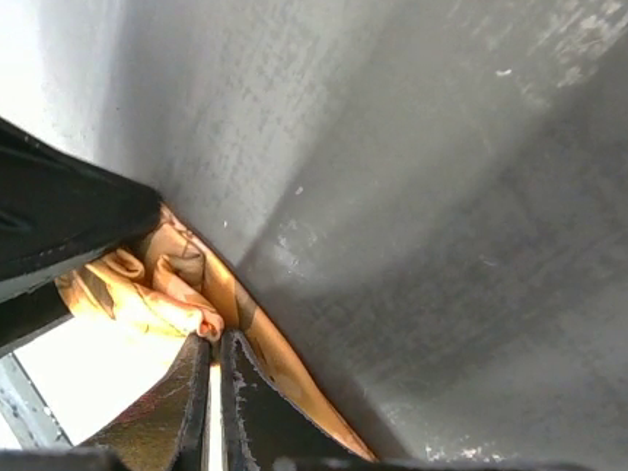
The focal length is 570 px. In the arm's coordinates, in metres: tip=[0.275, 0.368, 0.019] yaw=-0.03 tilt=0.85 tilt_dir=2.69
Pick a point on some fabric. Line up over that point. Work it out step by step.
Fabric: pixel (166, 287)
Where the gripper would land: (233, 332)
Gap right in the image ≈ -0.010 m
Gap up in the image ≈ 0.016 m
Image right, in the arm's axes = (cos(yaw), sin(yaw)) = (cos(-0.03), sin(-0.03)) = (1.000, -0.030)
Image up, in the arm's axes = (-sin(yaw), cos(yaw)) = (0.030, 1.000)
Move = gap right × image right + gap up × image up = -0.010 × (1.000, -0.030) + 0.016 × (0.030, 1.000) = (-0.010, 0.016) m
Target = tip + move = (0.275, 0.368) + (-0.010, 0.016) = (0.265, 0.384) m
Length of the move = √((-0.010)² + 0.016²) = 0.019 m
Lined up to begin with (within 0.02 m)? 0.019 < 0.02, so yes
